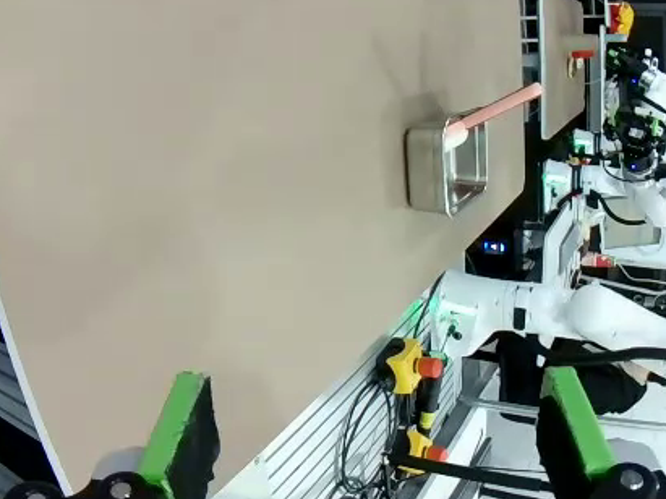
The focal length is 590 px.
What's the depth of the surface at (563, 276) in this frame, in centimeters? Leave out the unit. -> 254.4
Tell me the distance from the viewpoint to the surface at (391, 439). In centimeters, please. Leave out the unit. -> 112.4
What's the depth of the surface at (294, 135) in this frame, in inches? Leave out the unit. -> 20.2
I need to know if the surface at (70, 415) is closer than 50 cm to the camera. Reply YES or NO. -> YES
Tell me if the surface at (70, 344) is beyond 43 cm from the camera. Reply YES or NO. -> NO
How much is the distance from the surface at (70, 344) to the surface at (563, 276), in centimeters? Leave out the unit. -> 251.9
